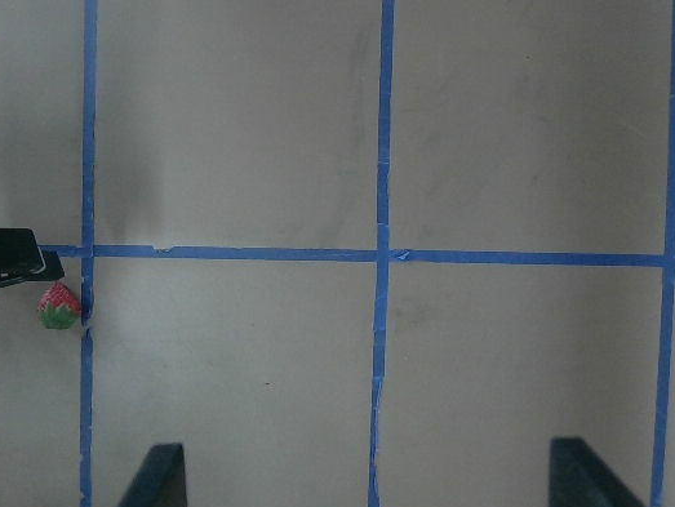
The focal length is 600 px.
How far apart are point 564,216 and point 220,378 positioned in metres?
0.316

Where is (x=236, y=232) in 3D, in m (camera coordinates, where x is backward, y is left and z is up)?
(-0.493, 0.083, 0.017)

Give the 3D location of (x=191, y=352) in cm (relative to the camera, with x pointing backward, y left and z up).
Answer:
(-49.9, 12.2, -8.3)

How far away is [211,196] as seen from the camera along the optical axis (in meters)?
0.490

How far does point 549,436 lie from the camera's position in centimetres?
51.3

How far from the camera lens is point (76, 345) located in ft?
1.622

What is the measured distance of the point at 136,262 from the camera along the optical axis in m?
0.492

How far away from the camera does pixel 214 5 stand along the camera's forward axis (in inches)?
18.87

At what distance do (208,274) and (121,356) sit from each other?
0.100 metres

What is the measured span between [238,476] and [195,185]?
0.248m

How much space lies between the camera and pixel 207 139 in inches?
19.17

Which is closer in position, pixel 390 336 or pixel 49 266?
pixel 49 266

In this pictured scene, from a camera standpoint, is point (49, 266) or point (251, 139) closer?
point (49, 266)

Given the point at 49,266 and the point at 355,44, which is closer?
the point at 49,266

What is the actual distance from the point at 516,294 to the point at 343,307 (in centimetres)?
14.4

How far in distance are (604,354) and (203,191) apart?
361mm

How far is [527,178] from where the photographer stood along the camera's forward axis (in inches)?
19.58

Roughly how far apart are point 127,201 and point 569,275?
371mm

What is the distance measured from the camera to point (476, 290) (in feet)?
1.650

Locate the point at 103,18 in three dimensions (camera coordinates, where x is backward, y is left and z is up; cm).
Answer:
(-47.7, 19.0, 19.1)

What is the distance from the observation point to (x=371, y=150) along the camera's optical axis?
0.492m
